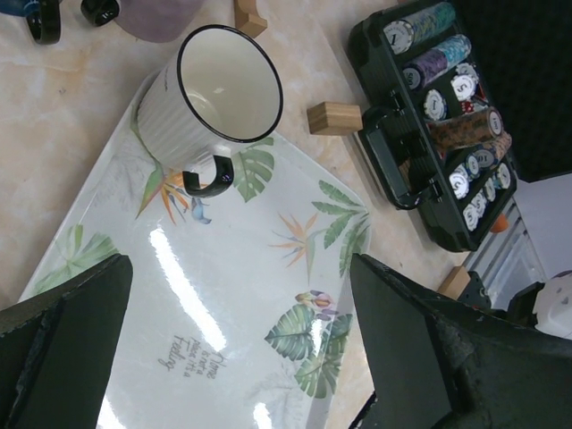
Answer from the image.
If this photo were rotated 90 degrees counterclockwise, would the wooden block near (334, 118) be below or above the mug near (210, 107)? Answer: above
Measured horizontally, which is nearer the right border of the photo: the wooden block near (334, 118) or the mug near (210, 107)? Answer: the wooden block
